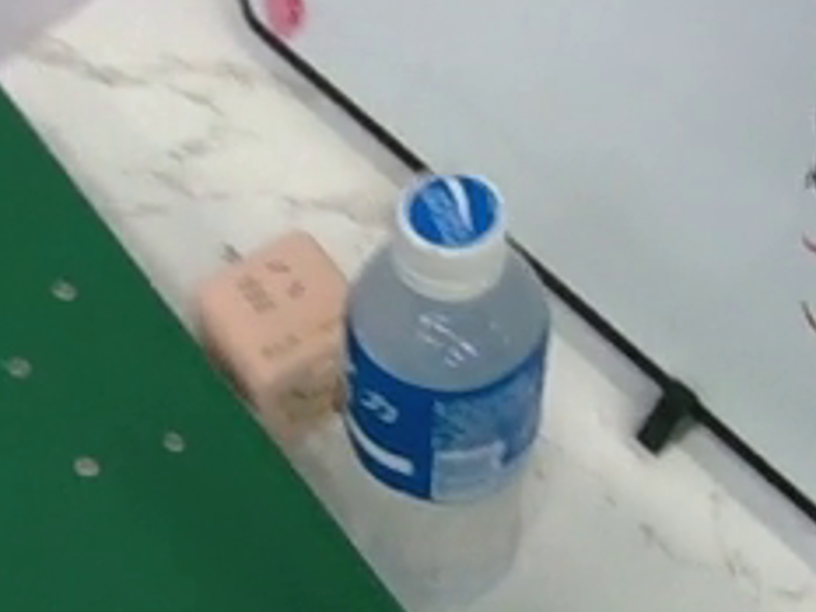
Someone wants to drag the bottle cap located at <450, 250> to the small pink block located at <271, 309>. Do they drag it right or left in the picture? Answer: left
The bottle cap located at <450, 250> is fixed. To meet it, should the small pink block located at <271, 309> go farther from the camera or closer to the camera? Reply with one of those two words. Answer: closer
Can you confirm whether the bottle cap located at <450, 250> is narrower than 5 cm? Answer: yes
